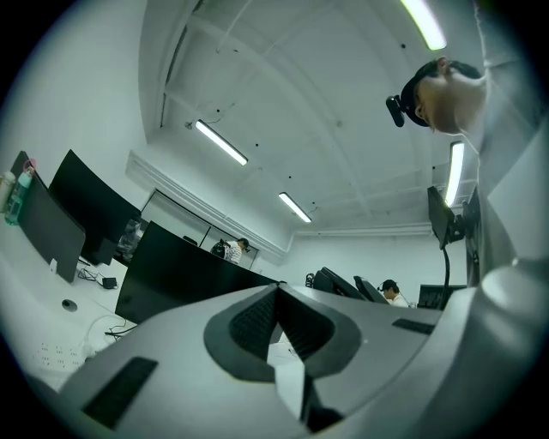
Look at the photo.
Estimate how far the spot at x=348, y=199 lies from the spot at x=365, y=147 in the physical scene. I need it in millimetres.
1325 millimetres.
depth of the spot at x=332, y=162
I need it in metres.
2.311 metres.
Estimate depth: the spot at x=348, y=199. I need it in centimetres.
284.8 centimetres.
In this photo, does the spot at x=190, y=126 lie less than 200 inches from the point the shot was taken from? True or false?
True.
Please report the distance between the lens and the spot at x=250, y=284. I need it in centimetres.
51.5 centimetres.
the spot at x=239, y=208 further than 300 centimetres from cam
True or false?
True.
